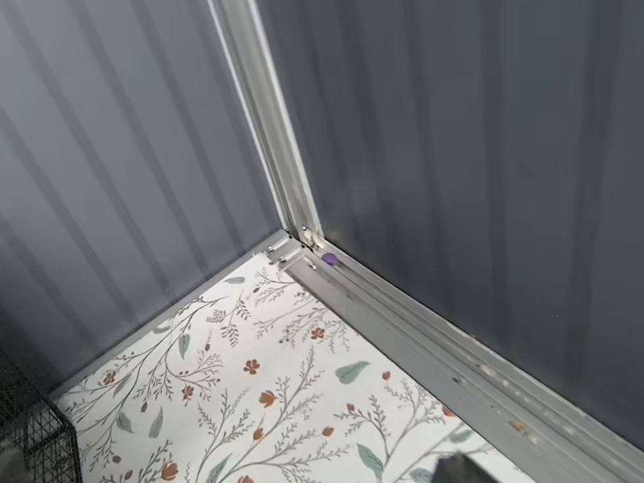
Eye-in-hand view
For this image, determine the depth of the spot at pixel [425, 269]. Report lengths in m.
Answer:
The depth is 0.44 metres.
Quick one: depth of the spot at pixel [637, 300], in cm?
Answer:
29 centimetres, roughly.
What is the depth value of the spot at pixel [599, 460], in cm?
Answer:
Close to 35 centimetres.
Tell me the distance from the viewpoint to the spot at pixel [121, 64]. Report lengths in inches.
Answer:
Roughly 16 inches.
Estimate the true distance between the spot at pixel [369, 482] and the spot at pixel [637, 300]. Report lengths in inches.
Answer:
I get 8 inches.
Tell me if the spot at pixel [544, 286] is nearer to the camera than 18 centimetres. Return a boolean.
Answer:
false
